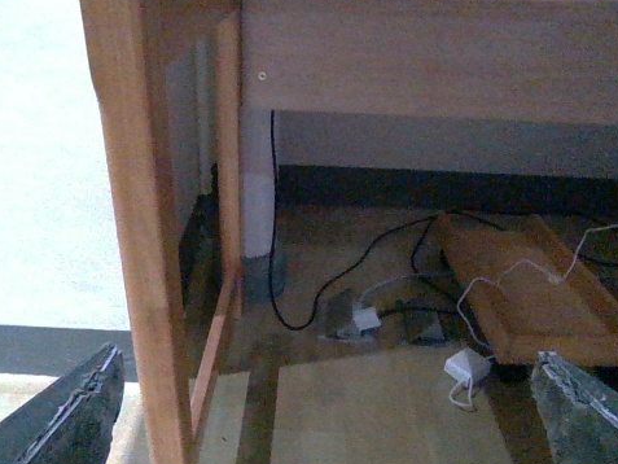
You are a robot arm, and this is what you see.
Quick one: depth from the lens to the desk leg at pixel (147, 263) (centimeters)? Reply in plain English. That's 39.6 cm.
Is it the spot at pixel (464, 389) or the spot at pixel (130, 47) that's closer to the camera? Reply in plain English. The spot at pixel (130, 47) sits closer.
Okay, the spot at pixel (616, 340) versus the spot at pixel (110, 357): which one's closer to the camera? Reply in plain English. It's the spot at pixel (110, 357).
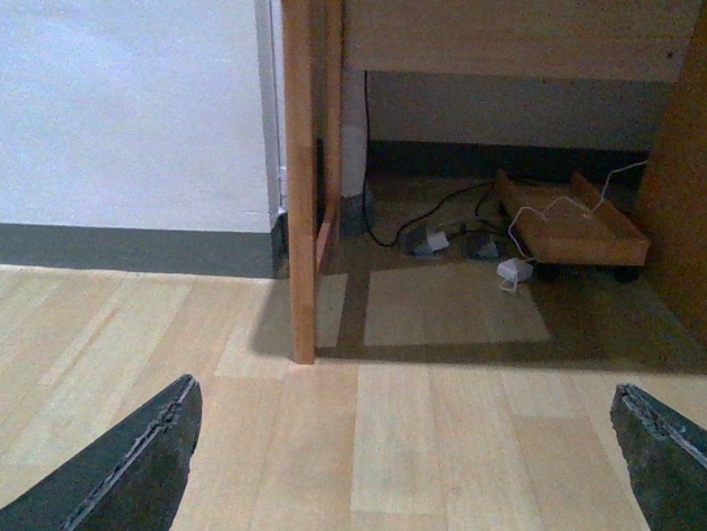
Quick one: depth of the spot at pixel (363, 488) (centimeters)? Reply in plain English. That's 66.4 cm.
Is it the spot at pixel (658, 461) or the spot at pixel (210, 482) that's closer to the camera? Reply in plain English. The spot at pixel (658, 461) sits closer.
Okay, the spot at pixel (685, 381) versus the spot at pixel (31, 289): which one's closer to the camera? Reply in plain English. It's the spot at pixel (685, 381).
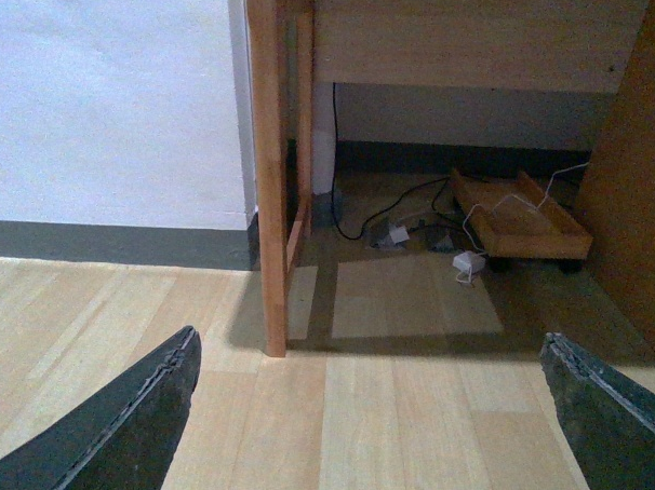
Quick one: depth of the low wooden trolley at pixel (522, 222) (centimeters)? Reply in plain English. That's 118.2 cm.
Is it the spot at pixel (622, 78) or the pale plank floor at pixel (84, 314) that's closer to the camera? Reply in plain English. The pale plank floor at pixel (84, 314) sits closer.
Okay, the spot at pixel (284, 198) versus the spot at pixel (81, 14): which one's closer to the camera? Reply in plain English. It's the spot at pixel (284, 198).
